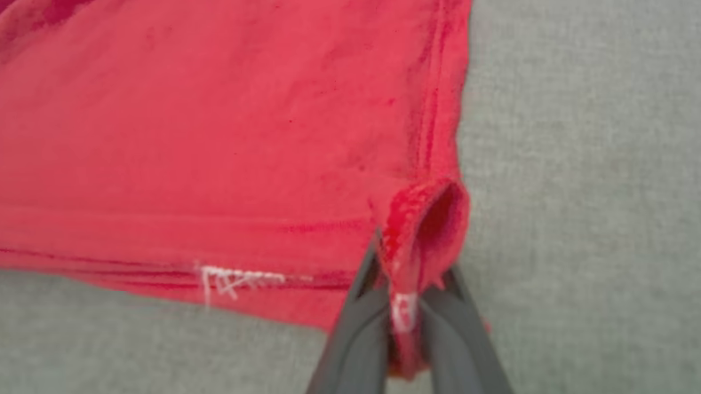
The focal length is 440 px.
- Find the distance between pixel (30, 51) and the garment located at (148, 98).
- The distance separating pixel (30, 51) and the garment located at (148, 98) is roughly 0.099 m.
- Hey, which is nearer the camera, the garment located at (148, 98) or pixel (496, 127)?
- Comparing the garment located at (148, 98) and pixel (496, 127), the smaller distance from the camera belongs to pixel (496, 127).
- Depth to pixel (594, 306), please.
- From where the picture was taken, pixel (594, 306) is about 0.123 m away.
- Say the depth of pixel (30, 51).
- Relative to the camera, pixel (30, 51) sits at a depth of 0.260 m.
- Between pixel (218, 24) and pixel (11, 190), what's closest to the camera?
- Depth-wise, of pixel (218, 24) and pixel (11, 190), the nearer is pixel (11, 190).
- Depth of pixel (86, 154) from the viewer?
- Seen from the camera, pixel (86, 154) lies at a depth of 0.201 m.
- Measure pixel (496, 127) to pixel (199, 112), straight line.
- The distance separating pixel (496, 127) and pixel (199, 112) is roughly 0.129 m.
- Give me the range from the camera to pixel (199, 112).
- In this image, the depth of pixel (199, 112) is roughly 0.203 m.
